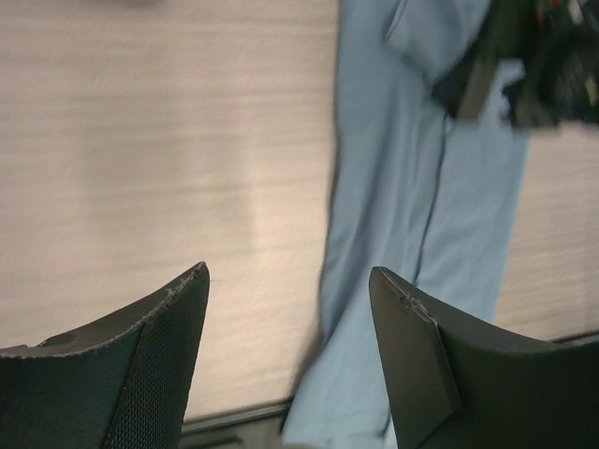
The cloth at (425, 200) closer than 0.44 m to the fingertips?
yep
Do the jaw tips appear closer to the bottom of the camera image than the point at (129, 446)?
nope
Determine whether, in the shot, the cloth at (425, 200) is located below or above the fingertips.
above
